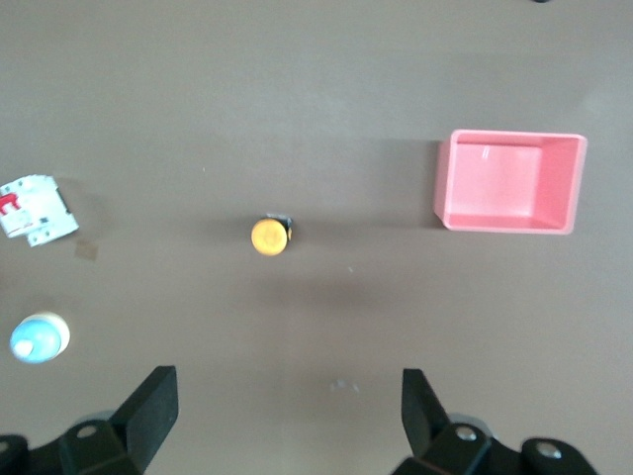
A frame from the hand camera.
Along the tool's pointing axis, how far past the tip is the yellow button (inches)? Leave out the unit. 10.4
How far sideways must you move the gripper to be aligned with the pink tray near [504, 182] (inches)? right by 9.9
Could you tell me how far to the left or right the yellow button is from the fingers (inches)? left by 1.6
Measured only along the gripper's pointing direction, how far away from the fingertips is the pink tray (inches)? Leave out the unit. 13.2
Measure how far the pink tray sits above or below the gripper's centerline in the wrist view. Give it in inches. up by 3.7
